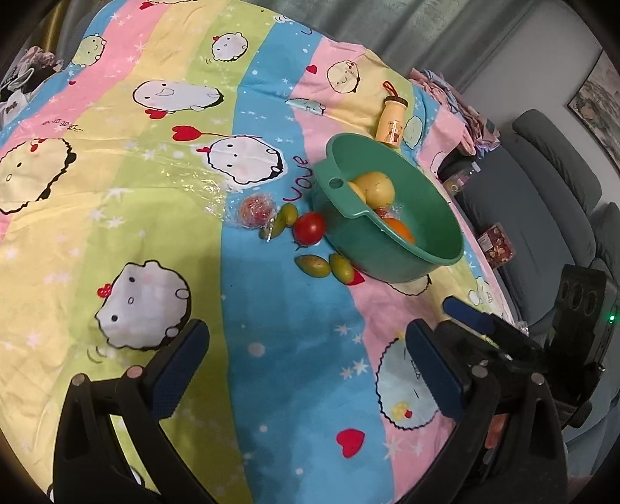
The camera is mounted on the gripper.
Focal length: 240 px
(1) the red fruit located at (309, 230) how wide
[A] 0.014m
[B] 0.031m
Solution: [B]
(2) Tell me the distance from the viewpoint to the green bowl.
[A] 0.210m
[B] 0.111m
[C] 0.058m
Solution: [A]
